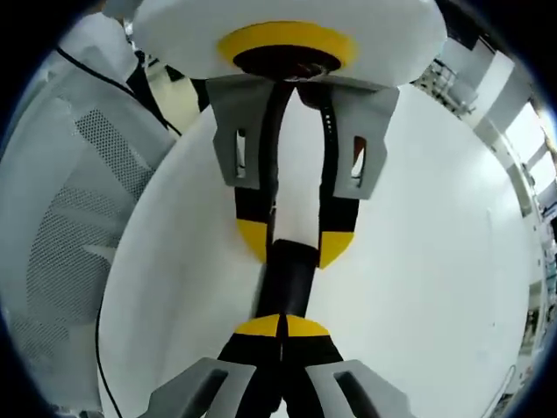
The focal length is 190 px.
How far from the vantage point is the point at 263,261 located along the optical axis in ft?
0.461

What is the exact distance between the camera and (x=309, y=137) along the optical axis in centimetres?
22.1

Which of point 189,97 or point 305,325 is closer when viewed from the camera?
point 305,325

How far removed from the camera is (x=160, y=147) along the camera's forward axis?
204mm

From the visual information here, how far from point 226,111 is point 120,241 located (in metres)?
0.188

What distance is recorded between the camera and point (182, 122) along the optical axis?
46.60 inches

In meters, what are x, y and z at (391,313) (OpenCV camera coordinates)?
(0.109, 0.098, 0.132)

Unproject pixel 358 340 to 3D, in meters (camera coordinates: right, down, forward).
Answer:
(0.071, 0.114, 0.123)

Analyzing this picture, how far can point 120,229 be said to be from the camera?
0.594ft

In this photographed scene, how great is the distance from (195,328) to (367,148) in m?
0.179

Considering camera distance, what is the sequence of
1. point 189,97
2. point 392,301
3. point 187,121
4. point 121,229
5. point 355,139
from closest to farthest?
point 355,139, point 392,301, point 121,229, point 187,121, point 189,97

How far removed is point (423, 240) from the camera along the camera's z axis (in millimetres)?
166

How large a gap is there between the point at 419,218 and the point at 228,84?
232 millimetres

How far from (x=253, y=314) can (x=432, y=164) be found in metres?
0.337

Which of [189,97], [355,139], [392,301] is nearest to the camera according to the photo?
[355,139]

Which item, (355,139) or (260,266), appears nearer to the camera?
(355,139)

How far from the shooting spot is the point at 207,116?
9.41 inches

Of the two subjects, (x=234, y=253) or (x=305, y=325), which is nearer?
(x=305, y=325)

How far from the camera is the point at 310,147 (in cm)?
21.2

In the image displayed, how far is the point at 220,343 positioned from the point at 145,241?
12.5cm

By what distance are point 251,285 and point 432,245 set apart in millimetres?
212

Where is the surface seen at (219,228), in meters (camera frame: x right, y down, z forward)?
(-0.054, 0.018, 0.164)

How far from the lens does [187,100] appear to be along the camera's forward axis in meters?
1.341
